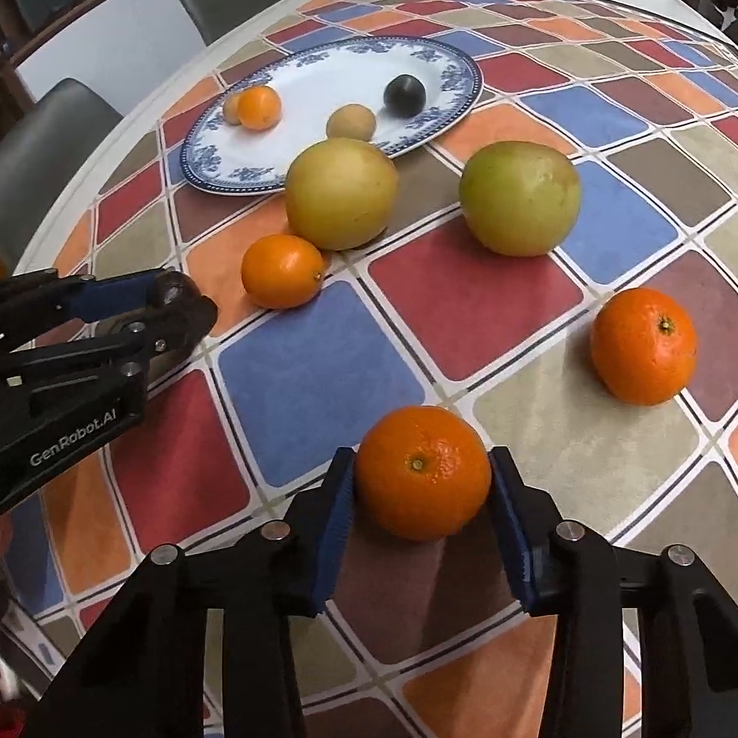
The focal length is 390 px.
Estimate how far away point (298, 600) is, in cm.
6.2
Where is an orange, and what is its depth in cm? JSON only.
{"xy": [421, 467], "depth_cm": 9.7}
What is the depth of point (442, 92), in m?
0.208
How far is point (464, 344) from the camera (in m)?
0.145
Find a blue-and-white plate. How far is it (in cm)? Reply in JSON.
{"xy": [226, 158], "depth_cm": 20.5}
